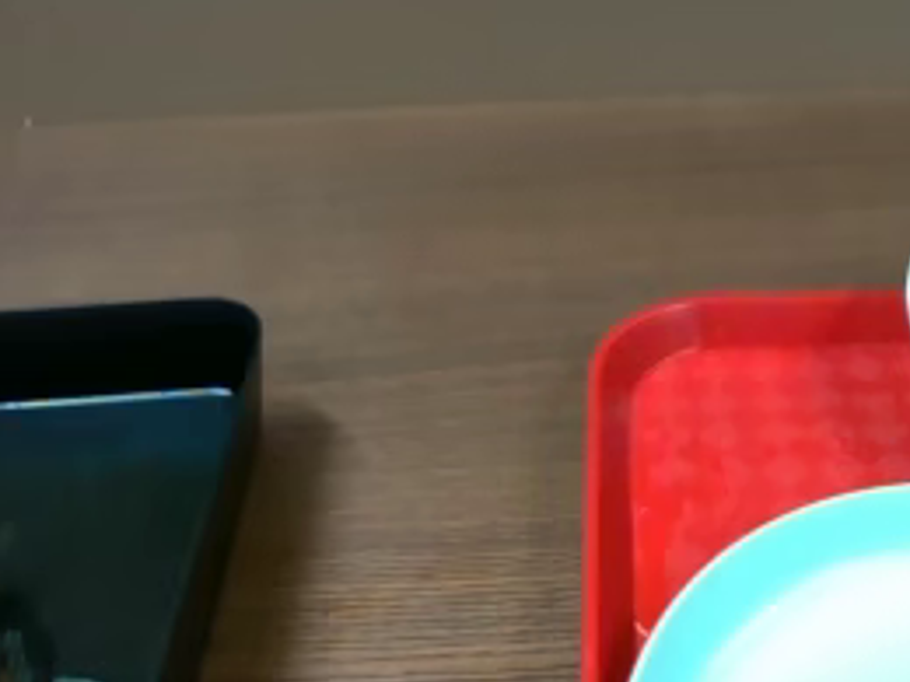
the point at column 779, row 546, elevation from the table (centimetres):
2.2
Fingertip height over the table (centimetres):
17.0
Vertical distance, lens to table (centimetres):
24.7
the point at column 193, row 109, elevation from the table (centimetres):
0.0
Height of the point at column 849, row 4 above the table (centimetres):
4.5
